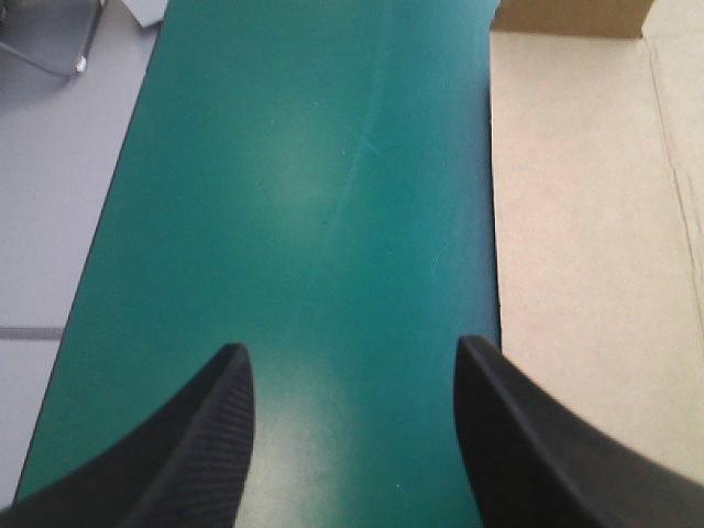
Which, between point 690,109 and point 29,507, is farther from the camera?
point 690,109

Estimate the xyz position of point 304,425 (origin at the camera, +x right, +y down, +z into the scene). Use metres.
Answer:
(-0.024, 0.103, 0.300)

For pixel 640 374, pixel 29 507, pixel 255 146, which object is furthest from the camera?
pixel 255 146

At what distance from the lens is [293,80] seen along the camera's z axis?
40.4cm

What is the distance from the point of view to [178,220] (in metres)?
0.376

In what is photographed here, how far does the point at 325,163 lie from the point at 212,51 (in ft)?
0.500

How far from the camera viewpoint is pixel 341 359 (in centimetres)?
30.9

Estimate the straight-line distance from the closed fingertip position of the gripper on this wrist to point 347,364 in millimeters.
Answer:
191

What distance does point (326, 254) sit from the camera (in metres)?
0.338

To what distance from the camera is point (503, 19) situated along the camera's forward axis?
341 millimetres

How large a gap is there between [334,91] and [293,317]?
6.57 inches

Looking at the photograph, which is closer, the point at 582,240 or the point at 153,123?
the point at 582,240

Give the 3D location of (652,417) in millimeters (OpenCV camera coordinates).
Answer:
(145, 86, 261)

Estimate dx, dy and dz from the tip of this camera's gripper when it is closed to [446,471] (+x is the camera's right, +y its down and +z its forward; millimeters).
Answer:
(47, 86, 153)

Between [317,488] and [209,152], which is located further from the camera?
[209,152]

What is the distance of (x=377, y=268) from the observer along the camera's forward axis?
326 millimetres

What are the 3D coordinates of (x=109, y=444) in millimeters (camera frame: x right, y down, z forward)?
(-140, 122, 323)

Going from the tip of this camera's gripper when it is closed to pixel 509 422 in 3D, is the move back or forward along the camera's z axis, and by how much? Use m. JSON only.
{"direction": "back", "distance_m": 0.036}

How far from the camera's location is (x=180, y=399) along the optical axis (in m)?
0.091

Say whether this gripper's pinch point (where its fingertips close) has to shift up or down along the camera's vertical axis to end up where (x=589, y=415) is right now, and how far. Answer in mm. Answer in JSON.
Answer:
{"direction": "down", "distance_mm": 55}

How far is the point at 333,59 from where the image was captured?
0.402 meters

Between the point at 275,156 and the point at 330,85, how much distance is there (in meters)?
0.067

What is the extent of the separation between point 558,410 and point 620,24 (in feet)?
1.065

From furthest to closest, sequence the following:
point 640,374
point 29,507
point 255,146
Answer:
point 255,146 → point 640,374 → point 29,507

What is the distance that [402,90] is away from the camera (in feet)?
1.233

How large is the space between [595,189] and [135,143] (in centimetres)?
32.2

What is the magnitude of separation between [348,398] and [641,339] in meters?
0.154
